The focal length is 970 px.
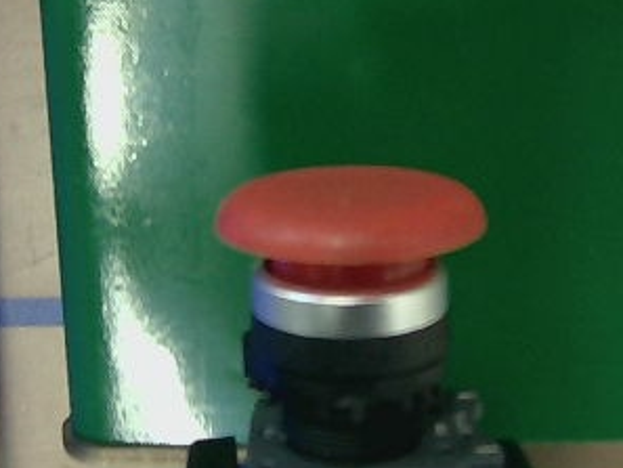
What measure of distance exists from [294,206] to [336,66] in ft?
0.357

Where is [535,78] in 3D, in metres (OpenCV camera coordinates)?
(0.056, -0.039, 0.242)

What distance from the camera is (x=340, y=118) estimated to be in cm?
24.5

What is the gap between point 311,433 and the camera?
0.468 feet

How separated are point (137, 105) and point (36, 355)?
0.132 m

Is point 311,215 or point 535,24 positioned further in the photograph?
point 535,24

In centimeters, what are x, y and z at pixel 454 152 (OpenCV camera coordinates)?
(3.6, -2.1, 24.8)

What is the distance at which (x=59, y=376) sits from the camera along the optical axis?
342mm

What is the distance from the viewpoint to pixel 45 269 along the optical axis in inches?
12.99

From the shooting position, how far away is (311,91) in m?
0.243

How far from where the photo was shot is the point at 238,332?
0.858 ft

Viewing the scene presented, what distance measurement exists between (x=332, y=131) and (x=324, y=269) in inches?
4.37

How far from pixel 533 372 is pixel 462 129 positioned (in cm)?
6.9

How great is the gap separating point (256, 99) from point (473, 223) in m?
0.111

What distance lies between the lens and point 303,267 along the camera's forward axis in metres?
0.140

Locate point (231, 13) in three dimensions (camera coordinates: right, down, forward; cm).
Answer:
(-2.0, -5.5, 23.7)

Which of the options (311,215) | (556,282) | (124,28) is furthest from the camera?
(556,282)

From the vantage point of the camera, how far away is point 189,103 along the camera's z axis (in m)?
0.244

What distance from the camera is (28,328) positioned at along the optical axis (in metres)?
0.336

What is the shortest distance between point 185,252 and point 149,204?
16 mm

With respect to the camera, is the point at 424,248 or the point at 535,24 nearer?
the point at 424,248

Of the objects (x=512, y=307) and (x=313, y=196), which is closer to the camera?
(x=313, y=196)

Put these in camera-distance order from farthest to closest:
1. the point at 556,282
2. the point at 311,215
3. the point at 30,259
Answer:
the point at 30,259, the point at 556,282, the point at 311,215
